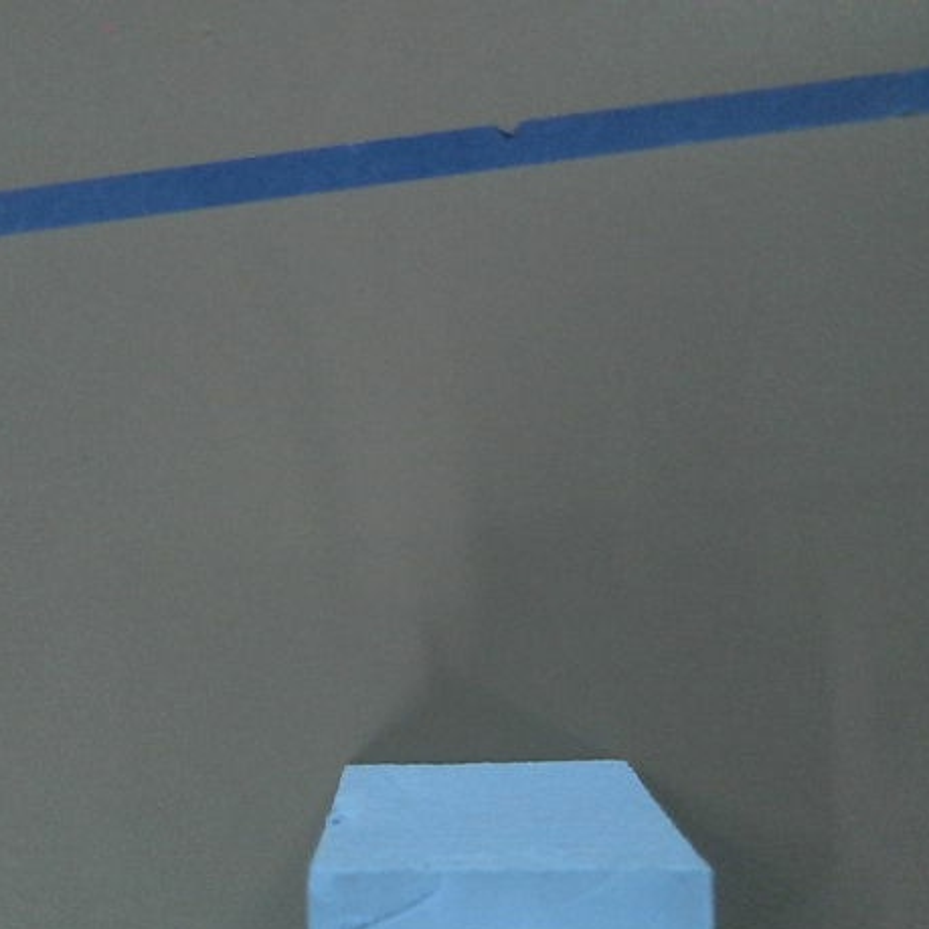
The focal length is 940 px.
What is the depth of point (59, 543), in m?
0.21
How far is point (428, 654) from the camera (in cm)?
20.5
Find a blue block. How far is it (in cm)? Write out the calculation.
Location: (484, 865)
Opposite edges: (312, 866), (705, 866)
Span in the image = 705 - 312 = 393 px
Actual span ≈ 5.9 cm
Depth = focal length * actual span / span in the image = 940 * 5.9 / 393 = 14.1 cm
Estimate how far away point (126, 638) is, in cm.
20.7
